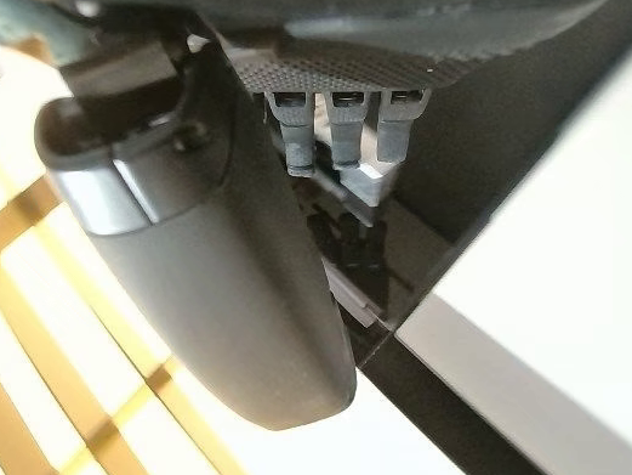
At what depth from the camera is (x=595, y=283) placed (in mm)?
242

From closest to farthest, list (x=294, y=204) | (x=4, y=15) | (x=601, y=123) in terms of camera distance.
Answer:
(x=4, y=15), (x=294, y=204), (x=601, y=123)

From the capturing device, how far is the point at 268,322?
0.074m

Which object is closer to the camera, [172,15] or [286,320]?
[172,15]

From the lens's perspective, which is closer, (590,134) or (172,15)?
(172,15)

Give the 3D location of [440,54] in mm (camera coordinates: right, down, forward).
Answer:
(22, -32, 65)

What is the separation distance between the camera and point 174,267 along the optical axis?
6.3 cm

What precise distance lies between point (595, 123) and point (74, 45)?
1.038 ft

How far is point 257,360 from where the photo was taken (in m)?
0.079

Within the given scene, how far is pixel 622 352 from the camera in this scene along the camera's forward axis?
23.4 cm

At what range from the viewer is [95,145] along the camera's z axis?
0.054m

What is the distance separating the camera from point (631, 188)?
251 millimetres

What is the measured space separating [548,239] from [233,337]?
25.7 centimetres

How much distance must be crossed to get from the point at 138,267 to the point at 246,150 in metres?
0.028

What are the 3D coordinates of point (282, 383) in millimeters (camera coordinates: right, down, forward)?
(-8, 34, 86)

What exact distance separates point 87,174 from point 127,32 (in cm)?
2.1

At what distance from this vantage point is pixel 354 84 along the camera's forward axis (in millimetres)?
77

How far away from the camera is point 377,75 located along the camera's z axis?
7.3 centimetres

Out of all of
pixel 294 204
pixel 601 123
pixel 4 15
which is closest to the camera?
pixel 4 15

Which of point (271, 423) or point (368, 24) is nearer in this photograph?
point (368, 24)

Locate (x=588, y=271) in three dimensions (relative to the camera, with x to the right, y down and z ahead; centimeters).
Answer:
(18.3, 2.3, 24.5)

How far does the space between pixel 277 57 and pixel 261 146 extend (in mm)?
15

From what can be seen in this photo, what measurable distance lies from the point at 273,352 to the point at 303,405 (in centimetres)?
2.6
